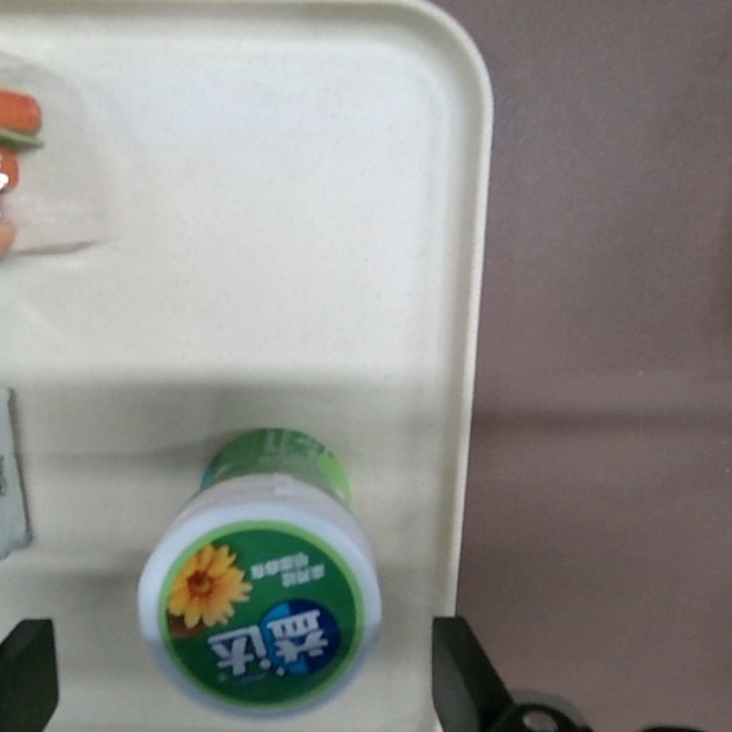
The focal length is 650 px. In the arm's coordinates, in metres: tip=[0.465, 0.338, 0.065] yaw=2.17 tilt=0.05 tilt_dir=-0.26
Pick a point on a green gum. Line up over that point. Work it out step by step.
Green gum: pixel (258, 605)
Spot straight below the gripper: (250, 624)
Gap right in the picture ≈ 0.004 m
Gap up in the picture ≈ 0.011 m
Picture right, in the arm's axes = (cos(yaw), sin(yaw)) = (cos(2.17), sin(2.17)) = (-0.564, 0.826)
Picture up, in the arm's axes = (-sin(yaw), cos(yaw)) = (-0.826, -0.564)
Move = gap right · picture right + gap up · picture up = 0.004 · (-0.564, 0.826) + 0.011 · (-0.826, -0.564) = (-0.011, -0.003) m
Target = tip + move = (0.465, 0.338) + (-0.011, -0.003) = (0.454, 0.335) m
Length of the move = √((-0.011)² + (-0.003)²) = 0.011 m
Lined up already (within 0.02 m)? 0.011 < 0.02, so yes
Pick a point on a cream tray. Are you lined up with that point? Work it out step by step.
Cream tray: pixel (300, 201)
Spot straight below the gripper: (250, 624)
Gap right in the picture ≈ 0.011 m
Gap up in the picture ≈ 0.107 m
Picture right, in the arm's axes = (cos(yaw), sin(yaw)) = (cos(2.17), sin(2.17)) = (-0.564, 0.826)
Picture up, in the arm's axes = (-sin(yaw), cos(yaw)) = (-0.826, -0.564)
Move = gap right · picture right + gap up · picture up = 0.011 · (-0.564, 0.826) + 0.107 · (-0.826, -0.564) = (-0.095, -0.051) m
Target = tip + move = (0.465, 0.338) + (-0.095, -0.051) = (0.370, 0.287) m
Length of the move = √((-0.095)² + (-0.051)²) = 0.108 m
Lined up (within 0.02 m)? 0.108 ≥ 0.02, so no
